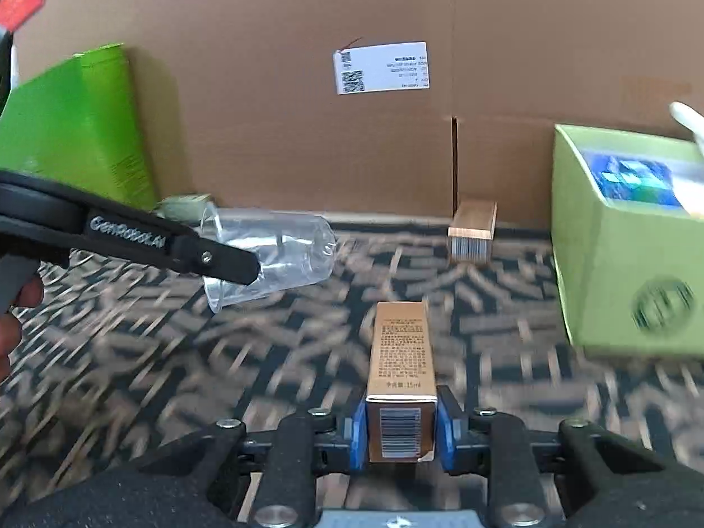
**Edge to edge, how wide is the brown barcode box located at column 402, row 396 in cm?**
2.1

